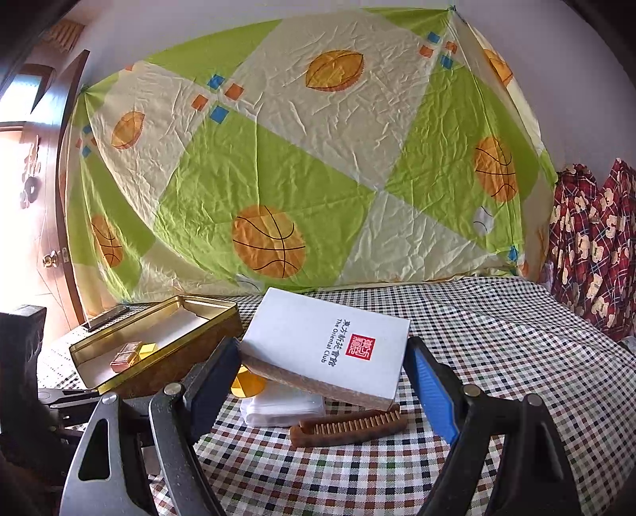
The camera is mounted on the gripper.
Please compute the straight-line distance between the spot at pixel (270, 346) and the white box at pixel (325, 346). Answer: 2.5 centimetres
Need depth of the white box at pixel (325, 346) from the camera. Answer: 10.4 centimetres
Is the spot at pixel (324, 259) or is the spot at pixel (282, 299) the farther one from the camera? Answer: the spot at pixel (324, 259)
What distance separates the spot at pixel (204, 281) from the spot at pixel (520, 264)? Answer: 78.6 centimetres
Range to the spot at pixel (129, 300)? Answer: 55.0 centimetres
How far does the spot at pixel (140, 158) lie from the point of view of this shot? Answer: 44.4 centimetres
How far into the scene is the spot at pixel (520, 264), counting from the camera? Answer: 45.3 centimetres
